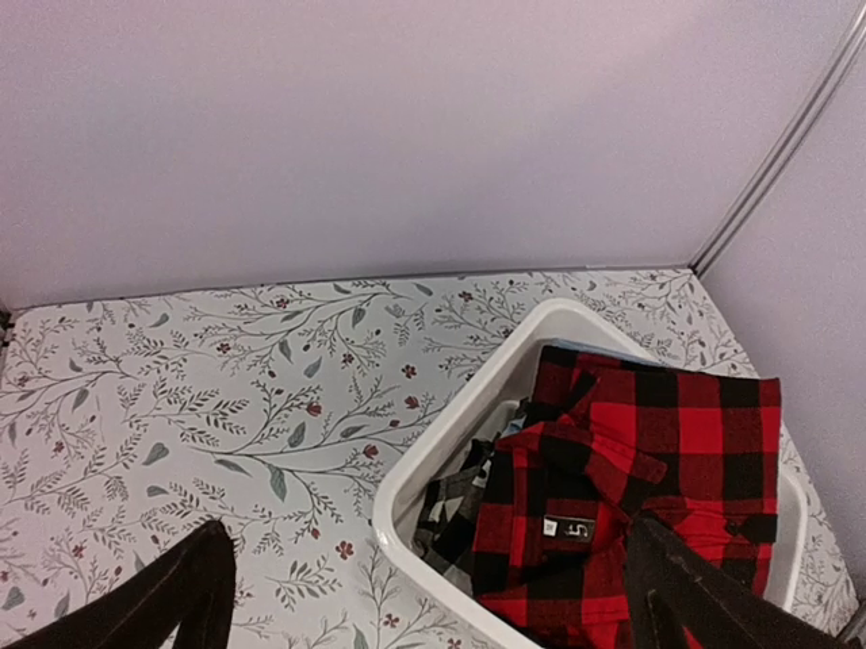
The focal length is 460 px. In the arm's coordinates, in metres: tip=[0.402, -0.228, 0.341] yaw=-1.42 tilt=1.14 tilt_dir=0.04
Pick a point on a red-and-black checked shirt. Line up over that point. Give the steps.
Red-and-black checked shirt: pixel (627, 438)
Going straight down, the gripper lands at: (342, 608)
Gap right in the picture ≈ 0.193 m
Gap up in the picture ≈ 0.112 m
Picture right, in the arm's axes = (cos(yaw), sin(yaw)) = (cos(-1.42), sin(-1.42)) = (0.150, -0.989)
Picture up, in the arm's axes = (-sin(yaw), cos(yaw)) = (0.989, 0.150)
Move = gap right × picture right + gap up × picture up = 0.193 × (0.150, -0.989) + 0.112 × (0.989, 0.150) = (0.140, -0.174) m
New position = tip + move = (0.402, -0.228) + (0.140, -0.174) = (0.542, -0.402) m
Distance to move = √(0.140² + (-0.174)²) = 0.223 m
Lined up already (within 0.02 m)? 0.223 ≥ 0.02, so no
